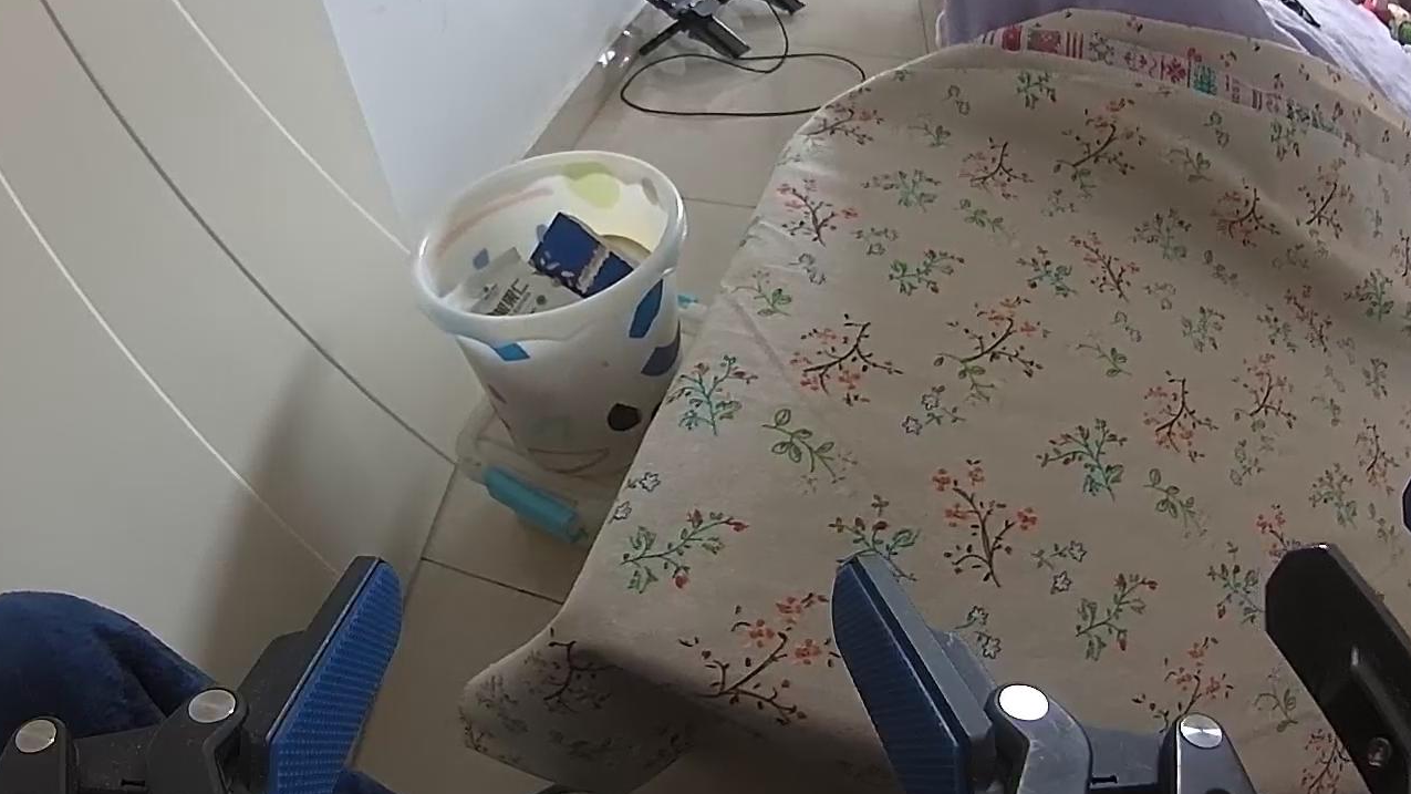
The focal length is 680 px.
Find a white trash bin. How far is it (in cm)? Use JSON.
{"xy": [576, 381], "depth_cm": 44.5}
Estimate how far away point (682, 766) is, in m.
0.51
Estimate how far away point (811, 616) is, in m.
0.26
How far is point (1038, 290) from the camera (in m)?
0.35
